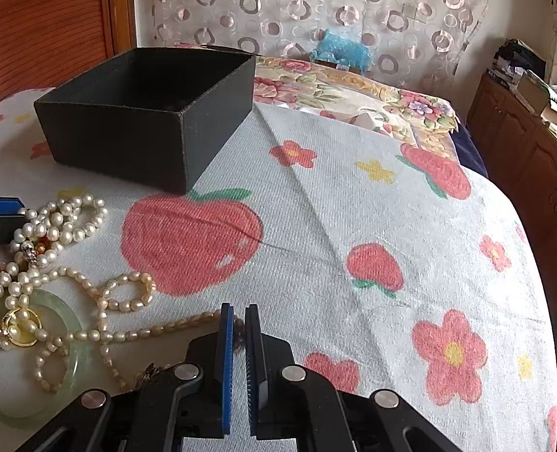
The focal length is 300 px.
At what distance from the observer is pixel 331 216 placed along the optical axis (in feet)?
0.590

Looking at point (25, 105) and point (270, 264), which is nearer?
point (270, 264)

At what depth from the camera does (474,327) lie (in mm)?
139

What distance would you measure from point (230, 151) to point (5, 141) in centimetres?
24.8

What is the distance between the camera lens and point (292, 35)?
1.677 meters

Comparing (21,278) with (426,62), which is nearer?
(21,278)

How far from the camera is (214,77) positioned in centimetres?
22.7

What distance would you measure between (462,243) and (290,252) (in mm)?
130

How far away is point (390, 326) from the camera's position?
134mm

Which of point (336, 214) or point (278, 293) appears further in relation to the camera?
point (336, 214)

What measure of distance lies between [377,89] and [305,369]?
1274 millimetres

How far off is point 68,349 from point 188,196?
0.365 feet

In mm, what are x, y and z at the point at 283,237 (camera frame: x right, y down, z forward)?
(3, 6, 163)

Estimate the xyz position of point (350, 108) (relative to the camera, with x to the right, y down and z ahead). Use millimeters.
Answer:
(257, -406, 958)

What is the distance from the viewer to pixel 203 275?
0.139 metres

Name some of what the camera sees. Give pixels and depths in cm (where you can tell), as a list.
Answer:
- gold ring [21,326]
- strawberry-print tablecloth [337,204]: 18.7 cm

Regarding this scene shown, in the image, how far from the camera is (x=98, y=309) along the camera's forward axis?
0.116 meters

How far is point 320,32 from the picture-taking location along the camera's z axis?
163.6 centimetres
